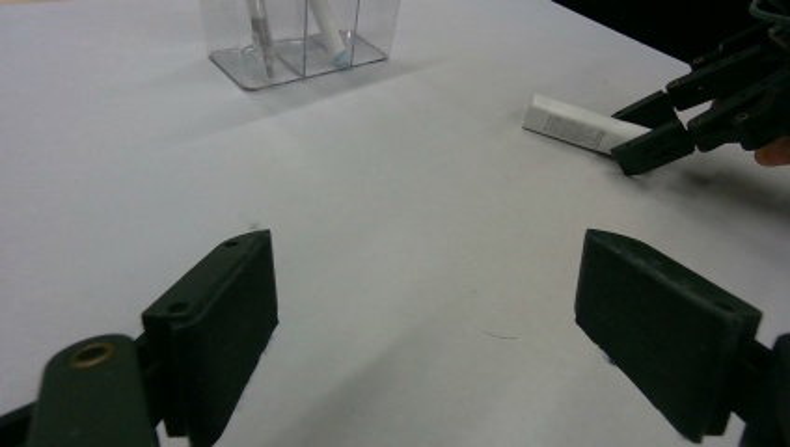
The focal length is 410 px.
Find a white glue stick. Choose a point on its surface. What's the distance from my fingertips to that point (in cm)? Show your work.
Where the fingertips would meet: at (429, 250), depth ≈ 11.4 cm
White glue stick: at (593, 131), depth ≈ 27.3 cm
Forward = object depth − fingertip depth = 27.3 − 11.4 = 15.9 cm
Right of the fingertips ≈ 12.5 cm
Down from the fingertips ≈ -7.0 cm
Total distance = √(forward² + right² + down²) = √(15.9² + 12.5² + (-7.0)²) = 21.4 cm
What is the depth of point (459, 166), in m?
0.246
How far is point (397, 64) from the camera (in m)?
0.326
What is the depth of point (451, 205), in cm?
22.0
